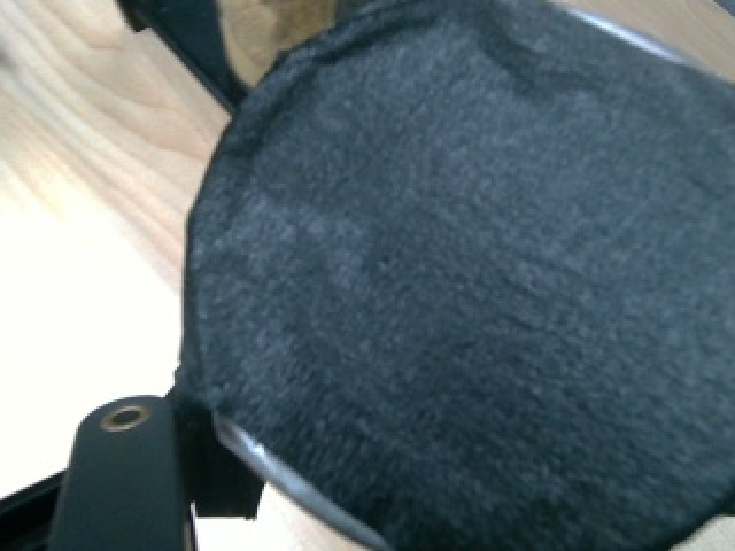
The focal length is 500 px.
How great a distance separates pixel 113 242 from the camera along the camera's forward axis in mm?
271

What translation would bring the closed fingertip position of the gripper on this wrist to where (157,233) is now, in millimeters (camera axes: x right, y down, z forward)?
(-128, -29, 162)

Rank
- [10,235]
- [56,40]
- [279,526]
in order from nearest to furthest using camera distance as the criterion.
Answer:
1. [279,526]
2. [10,235]
3. [56,40]

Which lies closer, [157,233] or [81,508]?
[81,508]

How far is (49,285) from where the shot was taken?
0.261 m

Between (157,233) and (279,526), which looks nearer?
(279,526)

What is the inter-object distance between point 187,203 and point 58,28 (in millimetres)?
148

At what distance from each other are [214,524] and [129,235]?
15.2cm

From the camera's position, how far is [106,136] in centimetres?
29.2

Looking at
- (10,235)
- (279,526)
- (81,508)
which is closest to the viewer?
(81,508)

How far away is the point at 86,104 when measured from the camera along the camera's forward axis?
299mm

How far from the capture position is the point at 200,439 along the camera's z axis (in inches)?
2.94

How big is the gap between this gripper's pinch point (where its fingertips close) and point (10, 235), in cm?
25.6

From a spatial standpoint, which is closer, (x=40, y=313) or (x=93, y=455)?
(x=93, y=455)

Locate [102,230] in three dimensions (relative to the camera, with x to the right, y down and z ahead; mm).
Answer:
(-140, -24, 273)

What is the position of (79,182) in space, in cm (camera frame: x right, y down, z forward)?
(-15.7, -5.1, 28.2)

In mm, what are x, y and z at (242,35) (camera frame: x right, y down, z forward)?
(-62, -119, 250)

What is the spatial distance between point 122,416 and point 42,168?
26.4 centimetres

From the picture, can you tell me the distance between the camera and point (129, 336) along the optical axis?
0.834ft

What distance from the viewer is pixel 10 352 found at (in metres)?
0.249

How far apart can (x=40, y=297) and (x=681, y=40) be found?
1.435 ft

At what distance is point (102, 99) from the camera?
0.301 m

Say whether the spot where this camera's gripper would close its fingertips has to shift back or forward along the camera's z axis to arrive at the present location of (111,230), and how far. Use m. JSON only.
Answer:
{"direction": "forward", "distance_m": 0.161}

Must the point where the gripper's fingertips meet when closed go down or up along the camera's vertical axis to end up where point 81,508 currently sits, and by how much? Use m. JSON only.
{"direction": "down", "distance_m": 0.019}

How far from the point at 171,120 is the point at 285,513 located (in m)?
0.225

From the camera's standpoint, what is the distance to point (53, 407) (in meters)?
0.241

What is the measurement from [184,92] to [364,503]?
0.983 feet
